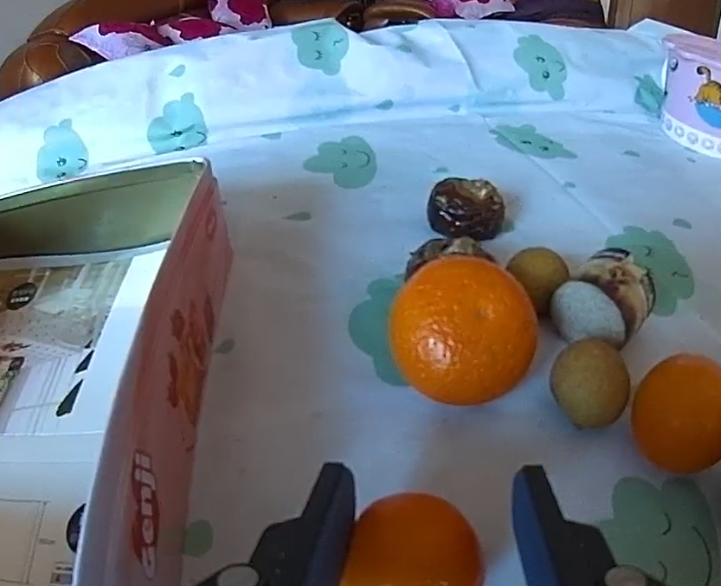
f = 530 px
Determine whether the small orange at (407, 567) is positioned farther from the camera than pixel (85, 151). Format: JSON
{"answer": false}
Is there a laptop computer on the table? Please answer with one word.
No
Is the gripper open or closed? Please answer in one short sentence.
The gripper is open.
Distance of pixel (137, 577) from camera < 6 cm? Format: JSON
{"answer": false}
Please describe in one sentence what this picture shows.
A gripper with dark jaws is positioned over a table with a cloud-patterned cloth, on which there are several orange fruits, small round brownish items, other small objects and an open box.
